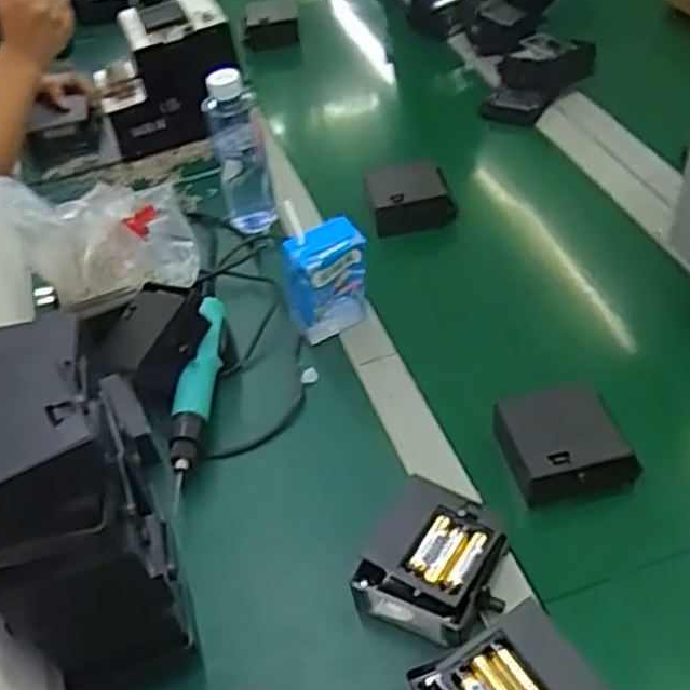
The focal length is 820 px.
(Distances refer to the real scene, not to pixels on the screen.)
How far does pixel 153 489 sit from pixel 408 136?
100.5 cm

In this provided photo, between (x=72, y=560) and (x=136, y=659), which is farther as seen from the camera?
(x=136, y=659)

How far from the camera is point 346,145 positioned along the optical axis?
1.63 metres

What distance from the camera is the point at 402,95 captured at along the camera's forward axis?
1.49m

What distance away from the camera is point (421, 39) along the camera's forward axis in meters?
1.40

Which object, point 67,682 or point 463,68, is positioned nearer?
point 67,682

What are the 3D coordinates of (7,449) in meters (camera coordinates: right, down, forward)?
(-0.181, 0.056, 0.429)

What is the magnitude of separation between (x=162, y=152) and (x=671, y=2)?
76.1 centimetres

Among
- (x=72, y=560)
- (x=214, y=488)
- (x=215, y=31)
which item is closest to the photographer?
(x=72, y=560)

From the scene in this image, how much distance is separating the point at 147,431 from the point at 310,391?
157 millimetres

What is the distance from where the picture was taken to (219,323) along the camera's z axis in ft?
2.62

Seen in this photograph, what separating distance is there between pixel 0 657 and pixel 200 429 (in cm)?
25.2

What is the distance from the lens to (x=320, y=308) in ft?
2.57

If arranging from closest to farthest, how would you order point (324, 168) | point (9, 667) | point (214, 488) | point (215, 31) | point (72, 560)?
point (72, 560) < point (9, 667) < point (214, 488) < point (215, 31) < point (324, 168)

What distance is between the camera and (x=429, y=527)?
0.59 meters

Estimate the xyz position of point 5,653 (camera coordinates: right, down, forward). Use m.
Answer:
(-0.219, 0.200, 0.517)

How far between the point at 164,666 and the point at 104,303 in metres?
0.38

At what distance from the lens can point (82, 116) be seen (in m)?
1.16

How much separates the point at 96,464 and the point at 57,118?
862 mm

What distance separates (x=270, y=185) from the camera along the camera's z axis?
3.093 feet

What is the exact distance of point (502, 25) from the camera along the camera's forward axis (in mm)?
1198

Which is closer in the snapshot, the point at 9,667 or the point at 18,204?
the point at 9,667

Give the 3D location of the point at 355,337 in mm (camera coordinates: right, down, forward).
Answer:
(10, -8, 813)
